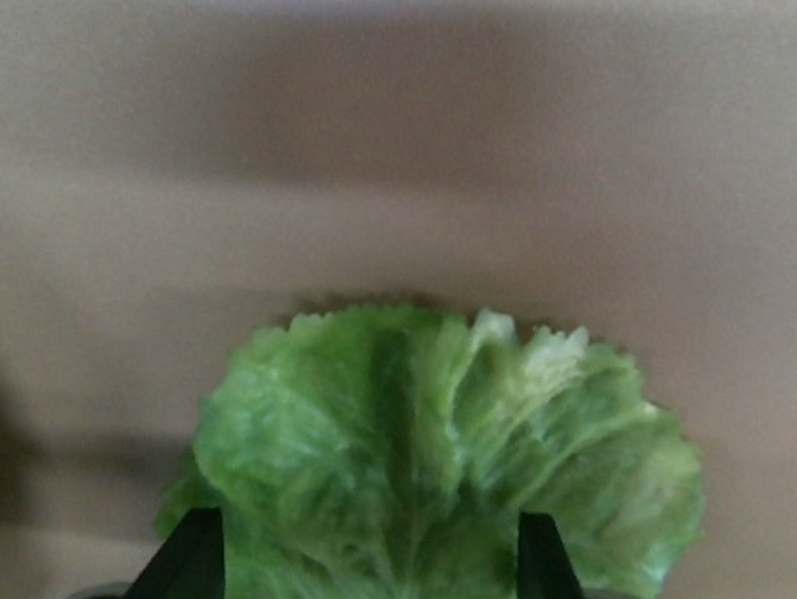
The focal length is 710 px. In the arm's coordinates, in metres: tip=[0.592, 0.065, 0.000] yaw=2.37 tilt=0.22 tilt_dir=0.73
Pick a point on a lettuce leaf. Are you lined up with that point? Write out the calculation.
Lettuce leaf: pixel (433, 503)
Going straight down, the gripper lands at: (375, 545)
Error right in the picture ≈ 0.013 m
Error up in the picture ≈ 0.018 m
Picture right, in the arm's axes = (cos(yaw), sin(yaw)) = (cos(2.37), sin(2.37)) = (-0.717, 0.697)
Picture up, in the arm's axes = (-sin(yaw), cos(yaw)) = (-0.697, -0.717)
Move = error right × picture right + error up × picture up = 0.013 × (-0.717, 0.697) + 0.018 × (-0.697, -0.717) = (-0.022, -0.004) m
New position = tip + move = (0.592, 0.065) + (-0.022, -0.004) = (0.570, 0.061) m
Length of the move = √((-0.022)² + (-0.004)²) = 0.022 m
Lined up (within 0.02 m)? 0.022 ≥ 0.02, so no
